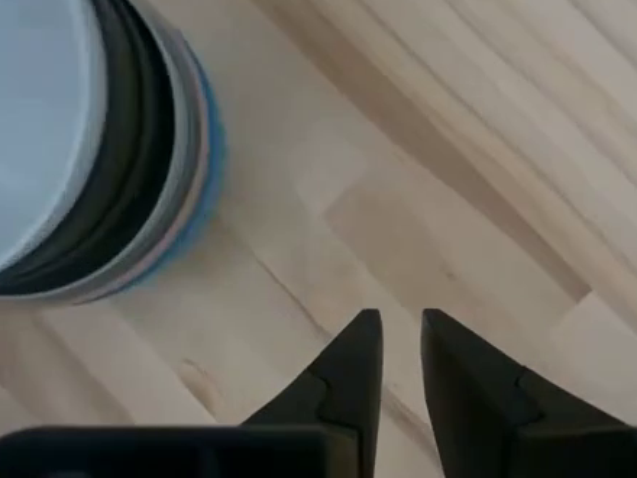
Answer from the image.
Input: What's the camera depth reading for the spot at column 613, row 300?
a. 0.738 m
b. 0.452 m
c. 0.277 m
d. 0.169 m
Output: c
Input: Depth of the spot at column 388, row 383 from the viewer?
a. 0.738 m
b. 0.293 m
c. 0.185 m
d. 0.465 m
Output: b
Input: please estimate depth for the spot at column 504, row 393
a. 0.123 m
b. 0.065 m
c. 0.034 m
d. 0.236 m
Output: b
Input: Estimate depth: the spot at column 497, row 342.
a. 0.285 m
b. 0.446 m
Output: a
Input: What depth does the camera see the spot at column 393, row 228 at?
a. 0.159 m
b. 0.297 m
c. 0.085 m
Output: b
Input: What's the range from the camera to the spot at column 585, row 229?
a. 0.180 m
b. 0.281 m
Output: b
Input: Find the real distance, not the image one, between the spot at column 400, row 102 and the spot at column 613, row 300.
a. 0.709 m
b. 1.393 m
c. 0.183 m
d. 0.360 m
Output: c
